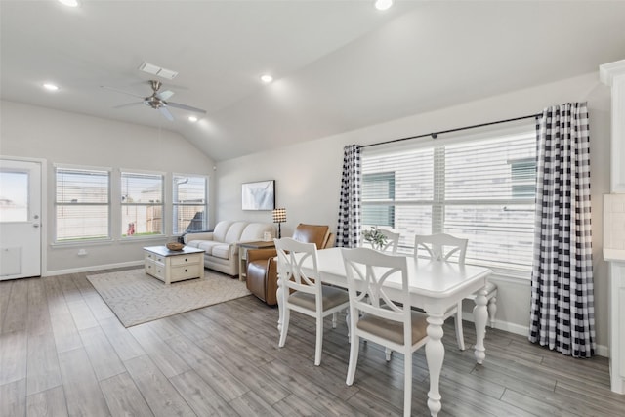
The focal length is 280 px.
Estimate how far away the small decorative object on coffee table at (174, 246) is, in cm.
491.0
